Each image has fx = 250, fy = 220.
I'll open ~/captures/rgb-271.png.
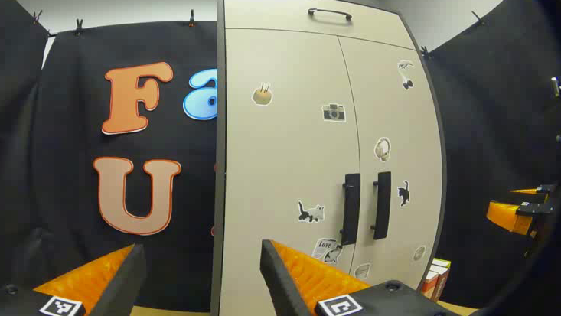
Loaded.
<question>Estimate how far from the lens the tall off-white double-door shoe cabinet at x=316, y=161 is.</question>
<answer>464 mm or so.</answer>
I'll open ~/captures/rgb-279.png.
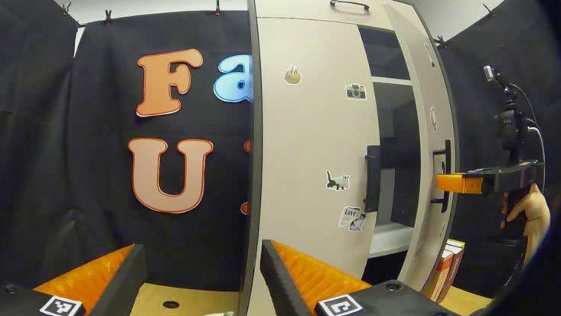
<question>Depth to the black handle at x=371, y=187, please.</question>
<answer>I'd estimate 474 mm.</answer>
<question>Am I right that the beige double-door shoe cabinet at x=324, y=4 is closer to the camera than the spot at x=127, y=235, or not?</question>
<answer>Yes</answer>
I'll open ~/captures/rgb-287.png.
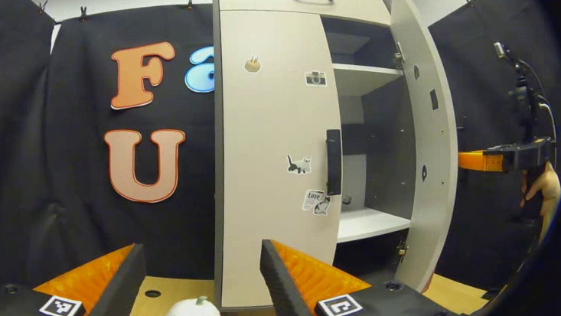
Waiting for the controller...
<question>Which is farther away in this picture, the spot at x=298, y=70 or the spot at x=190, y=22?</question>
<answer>It would be the spot at x=190, y=22.</answer>
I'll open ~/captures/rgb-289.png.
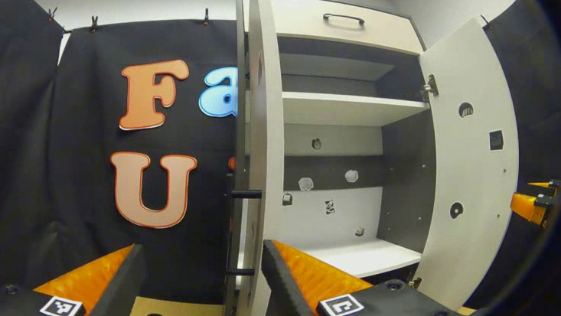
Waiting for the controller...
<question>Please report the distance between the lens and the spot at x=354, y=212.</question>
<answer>I'd estimate 392 mm.</answer>
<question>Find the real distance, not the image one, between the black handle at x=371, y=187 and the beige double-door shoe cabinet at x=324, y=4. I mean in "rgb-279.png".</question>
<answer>They're about 526 mm apart.</answer>
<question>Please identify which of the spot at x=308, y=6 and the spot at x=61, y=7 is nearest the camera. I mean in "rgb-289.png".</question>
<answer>The spot at x=308, y=6 is closer to the camera.</answer>
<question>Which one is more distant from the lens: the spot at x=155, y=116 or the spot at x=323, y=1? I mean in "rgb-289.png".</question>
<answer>the spot at x=155, y=116</answer>
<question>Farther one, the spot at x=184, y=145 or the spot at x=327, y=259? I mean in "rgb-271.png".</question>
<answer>Farther: the spot at x=184, y=145</answer>
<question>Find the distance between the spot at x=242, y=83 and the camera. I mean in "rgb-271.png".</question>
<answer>Roughly 450 mm from the viewpoint.</answer>
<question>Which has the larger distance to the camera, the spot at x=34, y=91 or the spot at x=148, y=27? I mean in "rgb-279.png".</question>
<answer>That would be the spot at x=148, y=27.</answer>
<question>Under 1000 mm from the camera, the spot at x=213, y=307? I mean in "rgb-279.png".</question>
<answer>Yes</answer>
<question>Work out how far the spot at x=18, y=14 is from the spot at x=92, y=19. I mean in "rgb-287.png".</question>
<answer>It's about 446 mm.</answer>
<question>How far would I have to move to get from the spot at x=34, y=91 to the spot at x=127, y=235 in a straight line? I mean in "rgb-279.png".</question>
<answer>759 mm</answer>
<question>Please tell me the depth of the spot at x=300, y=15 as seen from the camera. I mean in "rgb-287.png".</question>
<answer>The camera is 536 mm from the spot at x=300, y=15.</answer>
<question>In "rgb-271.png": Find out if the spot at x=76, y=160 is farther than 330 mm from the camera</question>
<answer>Yes</answer>
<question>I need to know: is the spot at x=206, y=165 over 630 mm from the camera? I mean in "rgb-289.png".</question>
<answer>No</answer>
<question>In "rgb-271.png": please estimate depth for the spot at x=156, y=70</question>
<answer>The spot at x=156, y=70 sits about 831 mm away.</answer>
